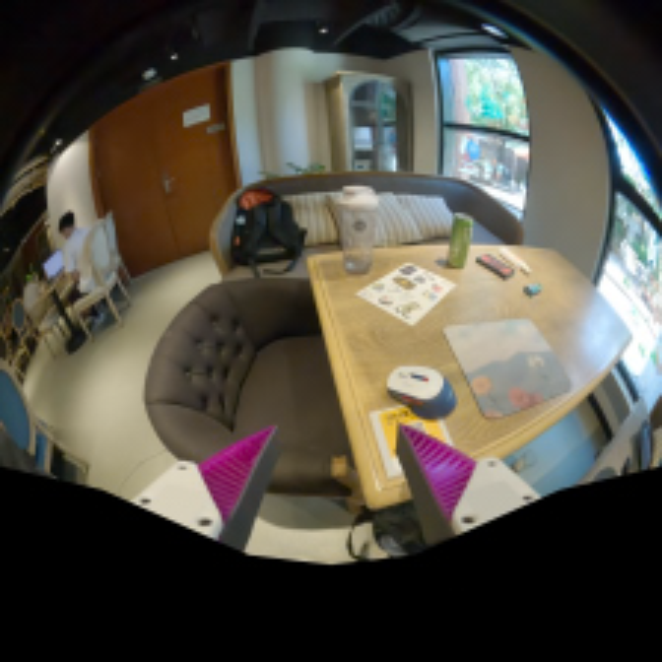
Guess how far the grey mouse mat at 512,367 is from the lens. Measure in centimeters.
Its depth is about 38.6 centimeters.
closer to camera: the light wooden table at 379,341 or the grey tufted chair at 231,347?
The light wooden table is closer to the camera.
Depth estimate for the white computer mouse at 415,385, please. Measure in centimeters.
It's about 34.5 centimeters away.
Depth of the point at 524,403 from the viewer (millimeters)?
It's about 329 millimeters away.
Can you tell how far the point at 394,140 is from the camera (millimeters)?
Approximately 2466 millimeters.
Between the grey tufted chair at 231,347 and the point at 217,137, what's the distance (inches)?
It comes to 109.0 inches.
